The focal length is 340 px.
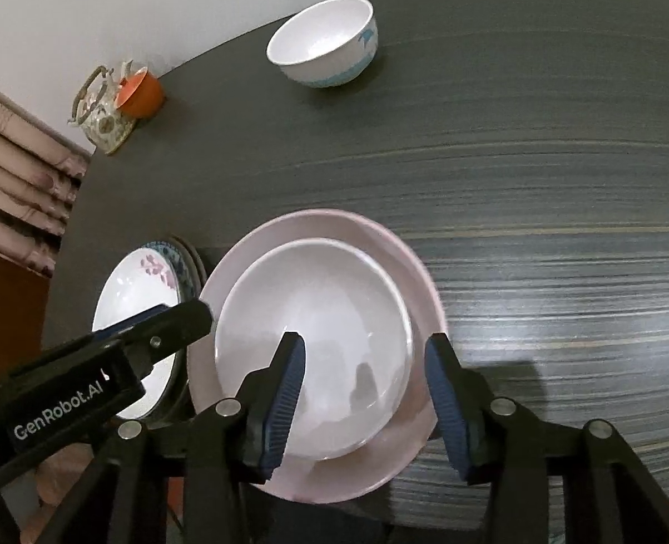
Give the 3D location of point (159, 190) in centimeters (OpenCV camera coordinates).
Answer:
(-22.6, -9.9, 38.9)

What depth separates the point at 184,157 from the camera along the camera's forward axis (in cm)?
38.5

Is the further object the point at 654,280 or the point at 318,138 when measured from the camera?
the point at 318,138

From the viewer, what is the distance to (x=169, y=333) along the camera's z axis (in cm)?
16.5

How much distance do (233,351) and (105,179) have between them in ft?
1.643

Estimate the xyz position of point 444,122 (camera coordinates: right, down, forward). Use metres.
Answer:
(0.087, -0.120, 0.246)

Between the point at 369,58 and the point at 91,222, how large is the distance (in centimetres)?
50.5

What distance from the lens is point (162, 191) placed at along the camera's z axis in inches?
15.15

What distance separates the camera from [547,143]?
204mm

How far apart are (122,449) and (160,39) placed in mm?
644

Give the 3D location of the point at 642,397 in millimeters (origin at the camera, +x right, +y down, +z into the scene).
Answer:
(185, 83, 134)

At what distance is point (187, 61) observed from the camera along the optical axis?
0.503 m

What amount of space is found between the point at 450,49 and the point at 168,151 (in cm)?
37.5

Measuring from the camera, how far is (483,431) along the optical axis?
0.070 meters

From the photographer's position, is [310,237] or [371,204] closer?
[310,237]

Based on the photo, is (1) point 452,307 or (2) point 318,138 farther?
(2) point 318,138

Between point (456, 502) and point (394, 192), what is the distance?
0.220 m

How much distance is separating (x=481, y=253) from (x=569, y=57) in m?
0.216

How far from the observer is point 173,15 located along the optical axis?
15.63 inches

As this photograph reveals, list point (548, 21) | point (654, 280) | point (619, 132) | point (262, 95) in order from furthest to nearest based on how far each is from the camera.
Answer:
point (262, 95)
point (548, 21)
point (619, 132)
point (654, 280)

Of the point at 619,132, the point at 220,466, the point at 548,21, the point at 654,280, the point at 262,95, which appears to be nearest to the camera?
the point at 220,466

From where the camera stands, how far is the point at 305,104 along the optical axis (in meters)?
0.318

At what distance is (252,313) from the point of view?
0.656 ft
